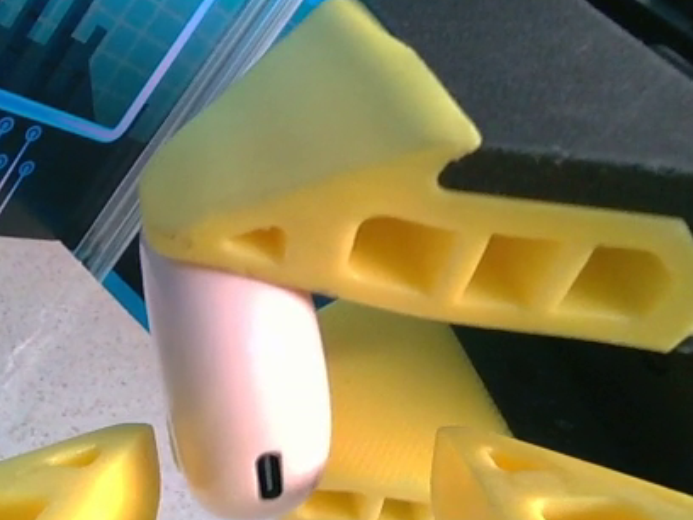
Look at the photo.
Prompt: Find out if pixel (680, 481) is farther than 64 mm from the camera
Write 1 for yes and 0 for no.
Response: 1

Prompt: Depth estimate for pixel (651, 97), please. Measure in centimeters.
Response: approx. 7 cm

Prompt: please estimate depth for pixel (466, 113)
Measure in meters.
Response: approx. 0.07 m

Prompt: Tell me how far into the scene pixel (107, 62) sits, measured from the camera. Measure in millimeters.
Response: approx. 642 mm

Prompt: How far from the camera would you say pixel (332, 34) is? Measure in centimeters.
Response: approx. 8 cm

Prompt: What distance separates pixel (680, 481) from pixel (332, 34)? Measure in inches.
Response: approx. 4 in

